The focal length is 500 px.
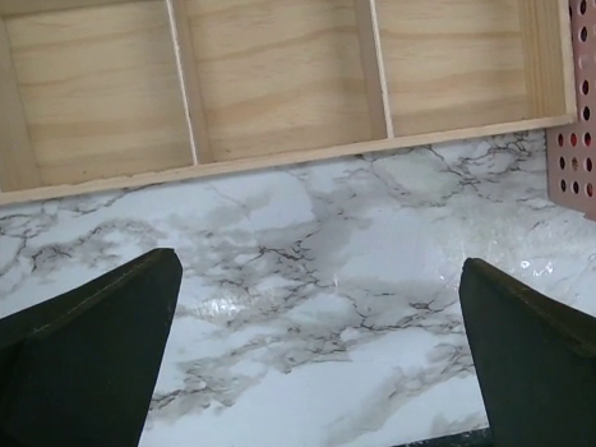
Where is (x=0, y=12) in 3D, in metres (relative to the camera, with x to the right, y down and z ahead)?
(-0.176, -0.125, 0.302)

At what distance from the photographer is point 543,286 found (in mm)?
347

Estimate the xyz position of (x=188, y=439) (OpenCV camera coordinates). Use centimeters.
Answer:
(-7.6, 15.1, 35.8)

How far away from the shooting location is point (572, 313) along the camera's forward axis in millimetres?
94

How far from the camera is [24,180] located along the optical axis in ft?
1.02

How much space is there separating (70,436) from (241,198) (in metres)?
0.24

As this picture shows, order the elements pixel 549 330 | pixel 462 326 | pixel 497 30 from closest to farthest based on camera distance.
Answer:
pixel 549 330 < pixel 497 30 < pixel 462 326

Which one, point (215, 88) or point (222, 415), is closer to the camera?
point (215, 88)

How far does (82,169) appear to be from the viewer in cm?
32.6

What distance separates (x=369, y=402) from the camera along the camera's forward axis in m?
0.36

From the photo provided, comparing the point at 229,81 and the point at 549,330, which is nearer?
the point at 549,330

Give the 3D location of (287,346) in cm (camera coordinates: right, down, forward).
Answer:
(-0.7, 8.5, 34.9)

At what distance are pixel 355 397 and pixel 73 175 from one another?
0.24 meters

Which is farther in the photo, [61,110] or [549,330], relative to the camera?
[61,110]

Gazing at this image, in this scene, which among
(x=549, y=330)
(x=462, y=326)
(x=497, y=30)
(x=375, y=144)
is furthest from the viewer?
(x=462, y=326)

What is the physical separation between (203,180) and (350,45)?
0.13 m

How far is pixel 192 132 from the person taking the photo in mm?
279

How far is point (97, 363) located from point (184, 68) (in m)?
0.21

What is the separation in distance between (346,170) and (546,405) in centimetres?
25.7

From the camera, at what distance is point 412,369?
0.35 meters

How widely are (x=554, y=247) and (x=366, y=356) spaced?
154 mm

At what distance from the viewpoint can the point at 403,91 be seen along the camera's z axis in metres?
0.32

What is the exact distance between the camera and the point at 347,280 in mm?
343
